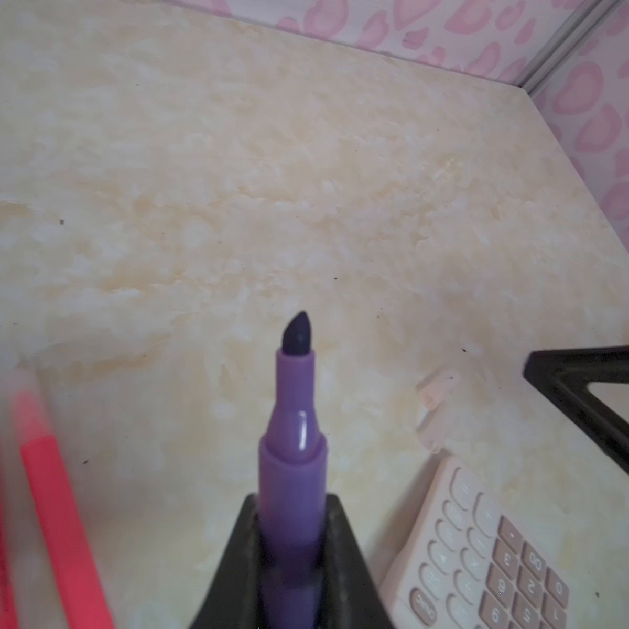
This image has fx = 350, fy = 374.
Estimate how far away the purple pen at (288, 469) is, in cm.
8.0
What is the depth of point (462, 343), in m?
0.32
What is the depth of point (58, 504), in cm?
16.8
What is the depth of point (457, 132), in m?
0.46
